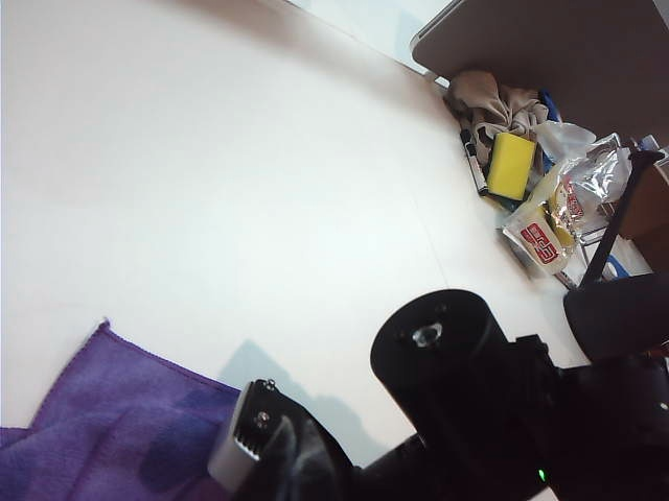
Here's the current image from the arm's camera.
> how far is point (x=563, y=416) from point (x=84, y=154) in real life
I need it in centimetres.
About 34.6 centimetres.
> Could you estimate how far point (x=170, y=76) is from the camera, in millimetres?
About 438 millimetres.
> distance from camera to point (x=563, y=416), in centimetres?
About 22.4 centimetres.
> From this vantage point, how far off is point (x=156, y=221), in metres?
About 0.359 metres.
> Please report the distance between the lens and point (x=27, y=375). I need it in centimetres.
About 26.1 centimetres.
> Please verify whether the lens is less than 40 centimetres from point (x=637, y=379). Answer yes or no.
Yes.
